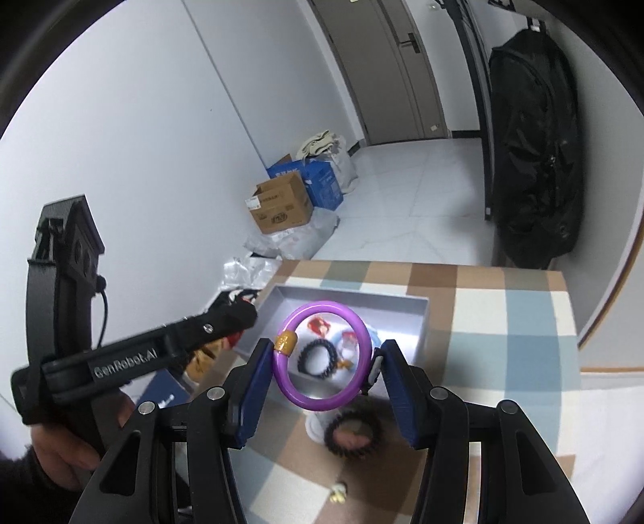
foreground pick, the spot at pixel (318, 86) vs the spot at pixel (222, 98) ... the spot at pixel (222, 98)
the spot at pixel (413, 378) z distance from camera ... 8.3 centimetres
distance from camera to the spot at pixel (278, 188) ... 106.6 centimetres
